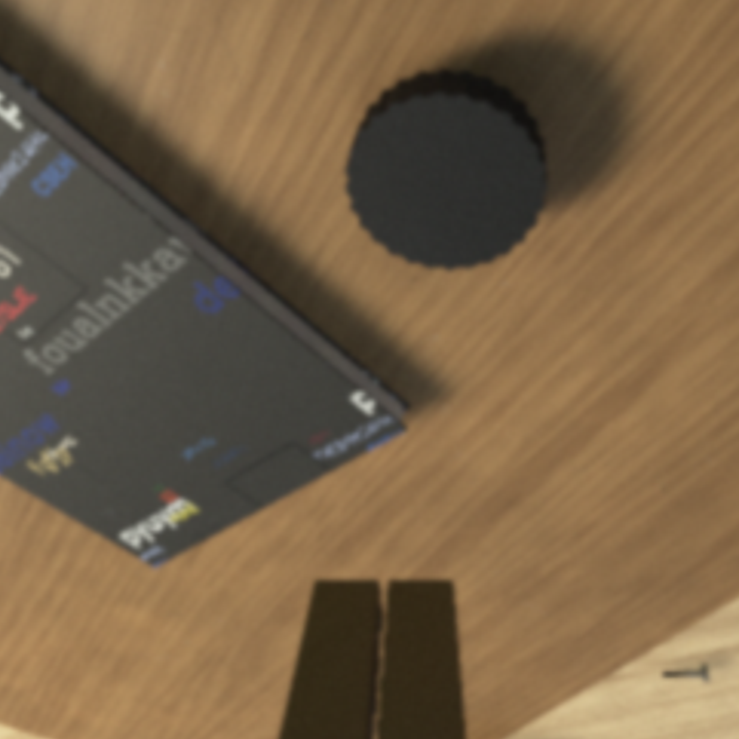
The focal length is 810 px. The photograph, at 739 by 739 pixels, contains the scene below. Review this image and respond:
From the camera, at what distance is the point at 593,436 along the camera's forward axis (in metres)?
0.258

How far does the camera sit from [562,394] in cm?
24.7

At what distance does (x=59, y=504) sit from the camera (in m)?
0.307

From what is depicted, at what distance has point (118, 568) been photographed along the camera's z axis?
353mm

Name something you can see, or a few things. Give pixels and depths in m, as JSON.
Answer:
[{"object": "cap", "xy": [446, 170], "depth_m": 0.184}]

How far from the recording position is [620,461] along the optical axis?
26.4cm
